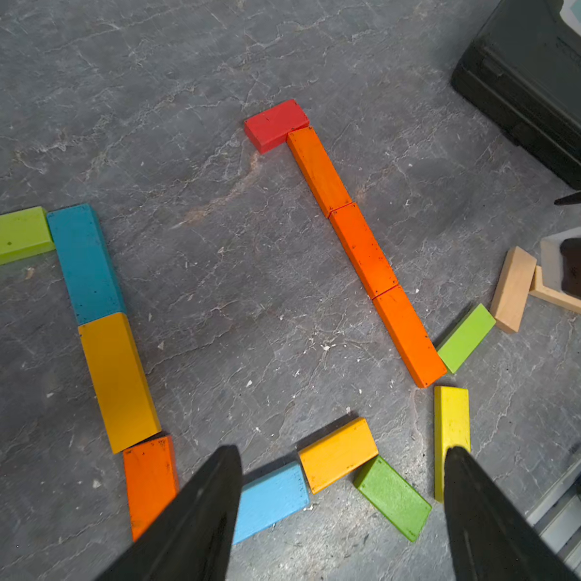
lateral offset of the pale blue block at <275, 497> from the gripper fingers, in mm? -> Close to 47 mm to the left.
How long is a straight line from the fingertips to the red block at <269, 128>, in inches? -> approx 12 in
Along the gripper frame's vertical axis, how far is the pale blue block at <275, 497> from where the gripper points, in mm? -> The gripper should go 154 mm down.
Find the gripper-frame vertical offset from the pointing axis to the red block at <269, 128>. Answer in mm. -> Move 70 mm up.
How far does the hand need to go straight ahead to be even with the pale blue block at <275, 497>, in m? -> About 0.08 m along the axis.
